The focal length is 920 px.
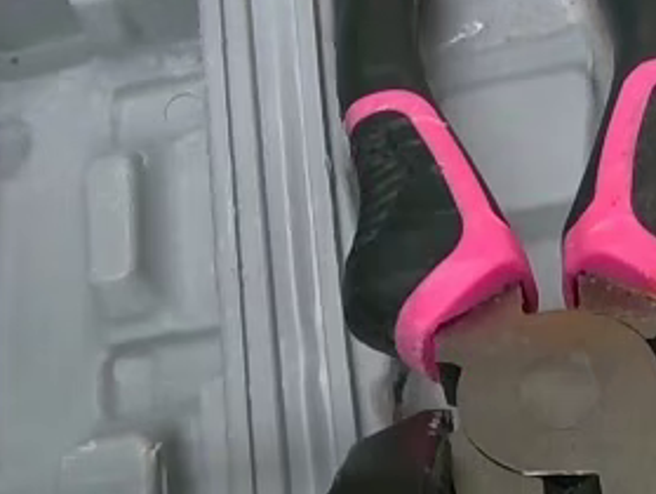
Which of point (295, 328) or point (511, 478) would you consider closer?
point (511, 478)

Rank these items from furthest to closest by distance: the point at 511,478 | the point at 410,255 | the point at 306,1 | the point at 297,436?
the point at 306,1 → the point at 297,436 → the point at 410,255 → the point at 511,478

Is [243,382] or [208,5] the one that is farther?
[208,5]

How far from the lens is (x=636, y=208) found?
0.338ft

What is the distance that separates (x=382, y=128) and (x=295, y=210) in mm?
33

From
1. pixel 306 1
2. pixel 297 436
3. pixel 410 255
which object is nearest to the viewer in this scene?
pixel 410 255

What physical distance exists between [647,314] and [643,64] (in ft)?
0.140

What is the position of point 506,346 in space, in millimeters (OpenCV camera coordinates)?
(19, 10, 96)

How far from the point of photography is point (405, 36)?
139 millimetres

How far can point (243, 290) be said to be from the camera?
149mm

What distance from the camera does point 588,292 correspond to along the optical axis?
0.100 metres

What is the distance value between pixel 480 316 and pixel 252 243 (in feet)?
0.193

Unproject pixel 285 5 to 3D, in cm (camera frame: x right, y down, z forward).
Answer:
(-0.7, -4.2, 17.0)

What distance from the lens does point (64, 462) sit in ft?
0.477

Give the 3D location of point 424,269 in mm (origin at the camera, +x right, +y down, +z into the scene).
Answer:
(11, 2, 105)

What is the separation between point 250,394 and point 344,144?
0.046m

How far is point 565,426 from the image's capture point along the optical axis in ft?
0.284

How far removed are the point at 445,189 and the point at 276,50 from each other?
0.066m

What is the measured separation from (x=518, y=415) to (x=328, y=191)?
72 mm

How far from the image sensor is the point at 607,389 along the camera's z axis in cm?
8.9

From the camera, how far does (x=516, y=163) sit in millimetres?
157

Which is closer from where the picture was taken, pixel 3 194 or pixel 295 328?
pixel 295 328

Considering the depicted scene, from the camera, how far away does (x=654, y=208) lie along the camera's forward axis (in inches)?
4.04
